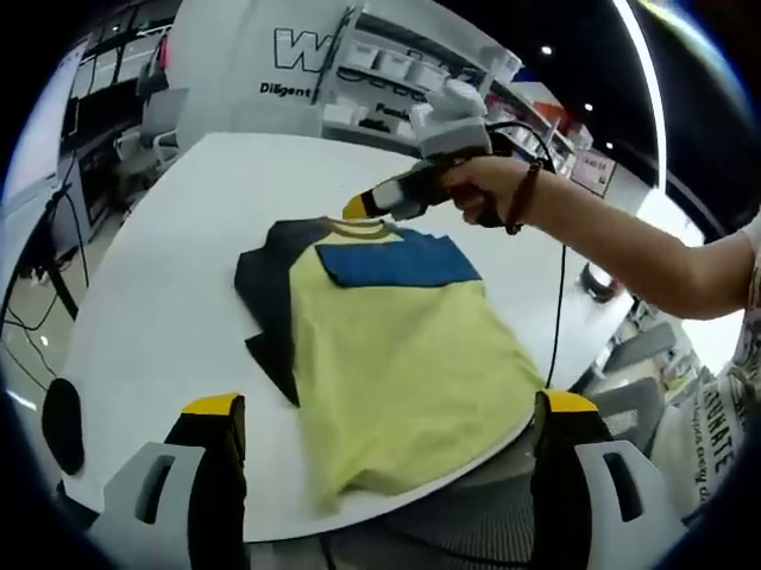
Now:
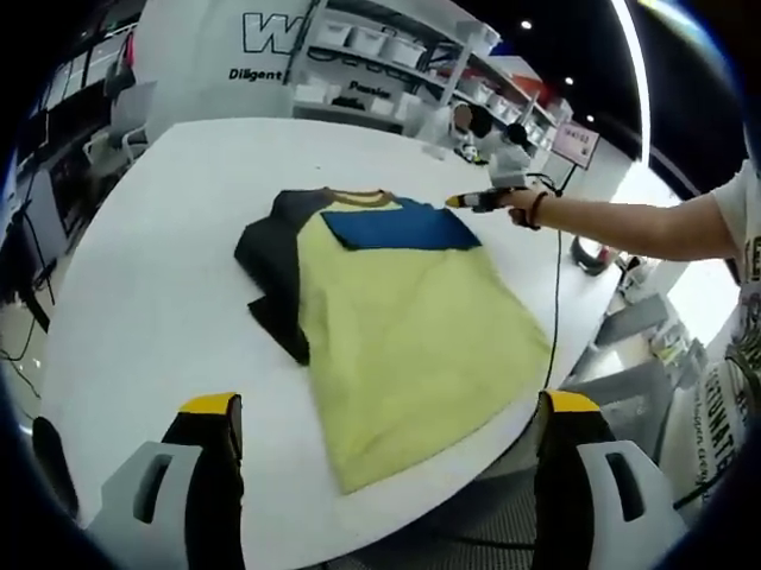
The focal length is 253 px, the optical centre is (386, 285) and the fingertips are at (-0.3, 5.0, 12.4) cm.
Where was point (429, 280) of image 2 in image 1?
[422, 318]
